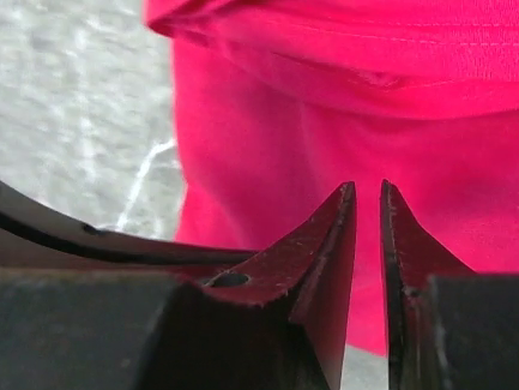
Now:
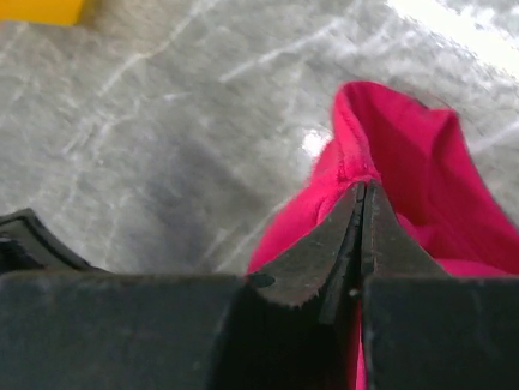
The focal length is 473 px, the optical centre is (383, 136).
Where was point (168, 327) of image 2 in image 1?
on the gripper
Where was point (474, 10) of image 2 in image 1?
out of view
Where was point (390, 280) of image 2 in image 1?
on the gripper
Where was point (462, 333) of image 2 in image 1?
on the gripper
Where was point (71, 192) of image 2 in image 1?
[28, 56]
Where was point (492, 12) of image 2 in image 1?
out of view
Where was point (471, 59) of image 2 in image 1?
out of view
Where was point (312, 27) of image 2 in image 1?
out of view
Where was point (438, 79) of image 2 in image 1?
out of view
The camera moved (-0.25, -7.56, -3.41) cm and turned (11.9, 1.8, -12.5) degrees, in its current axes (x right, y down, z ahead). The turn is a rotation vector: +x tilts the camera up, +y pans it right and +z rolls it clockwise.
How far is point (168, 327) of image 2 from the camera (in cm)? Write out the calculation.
Same point in image 1: it moves with the camera, so can't triangulate
Estimated depth ≈ 3.2 cm
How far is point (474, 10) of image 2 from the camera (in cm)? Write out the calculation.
Same point in image 1: out of view, so can't triangulate
Estimated depth ≈ 20.7 cm
